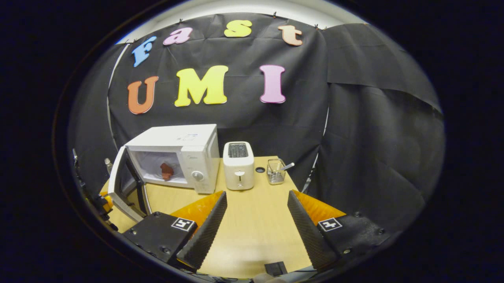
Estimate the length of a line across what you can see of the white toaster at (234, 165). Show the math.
Real size ≈ 12.1 cm
Endpoints: (223, 166), (254, 165)
Size in pixels = √((254 − 223)² + (166 − 165)²) = 31 px
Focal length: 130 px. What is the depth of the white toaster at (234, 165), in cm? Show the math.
Depth = focal length × real size / size in pixels = 130 × 12.1 / 31 = 50.7 cm
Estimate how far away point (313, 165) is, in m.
1.102
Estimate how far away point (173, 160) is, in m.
0.592
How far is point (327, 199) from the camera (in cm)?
85.9
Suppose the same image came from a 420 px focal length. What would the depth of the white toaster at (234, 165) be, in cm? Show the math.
Depth = focal length × real size / size in pixels = 420 × 12.1 / 31 = 163.9 cm
